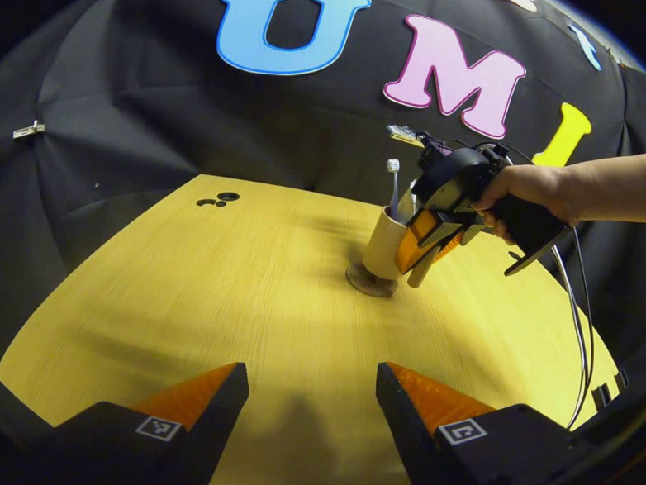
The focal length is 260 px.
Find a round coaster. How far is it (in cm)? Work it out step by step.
Pixel: (373, 285)
Opposite edges: (347, 270), (392, 293)
Apparent size = sqrt((392 - 347)^2 + (293 - 270)^2) = 51 px
Real size: about 8.3 cm
Distance from the camera = focal length * real size / apparent size = 260 * 8.3 / 51 = 42.3 cm
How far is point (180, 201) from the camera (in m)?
0.52
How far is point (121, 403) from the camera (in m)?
0.16
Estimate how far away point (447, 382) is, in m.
0.26
